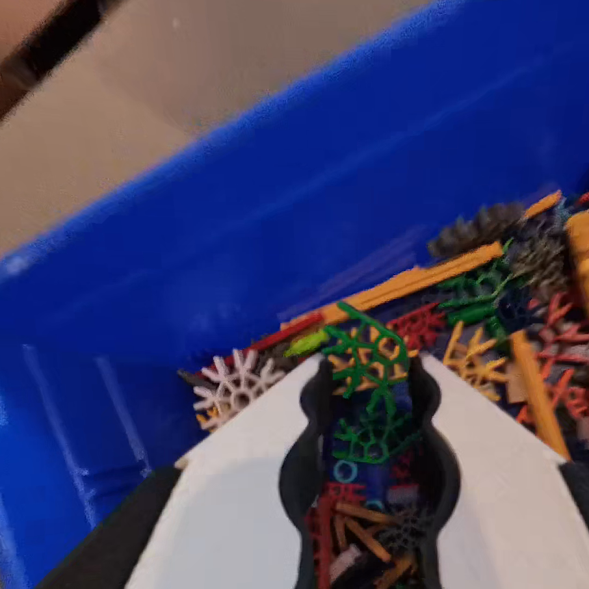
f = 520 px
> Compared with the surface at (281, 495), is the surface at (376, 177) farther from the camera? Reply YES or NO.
YES
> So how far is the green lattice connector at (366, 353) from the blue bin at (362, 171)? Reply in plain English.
The segment joining the green lattice connector at (366, 353) and the blue bin at (362, 171) has a length of 1.9 in.
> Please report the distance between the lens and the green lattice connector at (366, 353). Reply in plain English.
The green lattice connector at (366, 353) appears at a camera distance of 5.9 in.
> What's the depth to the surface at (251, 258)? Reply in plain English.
By my estimate, the surface at (251, 258) is 6.5 in from the camera.
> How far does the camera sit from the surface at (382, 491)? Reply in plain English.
Measured from the camera, the surface at (382, 491) is 7.4 in away.
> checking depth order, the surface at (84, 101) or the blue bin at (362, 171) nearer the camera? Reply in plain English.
For the surface at (84, 101) versus the blue bin at (362, 171), closer to the camera is the blue bin at (362, 171).
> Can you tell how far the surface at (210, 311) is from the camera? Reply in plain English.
Measured from the camera, the surface at (210, 311) is 7.2 in away.
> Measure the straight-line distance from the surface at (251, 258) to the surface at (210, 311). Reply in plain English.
Measured in 3D, the distance from the surface at (251, 258) to the surface at (210, 311) is 1.2 in.
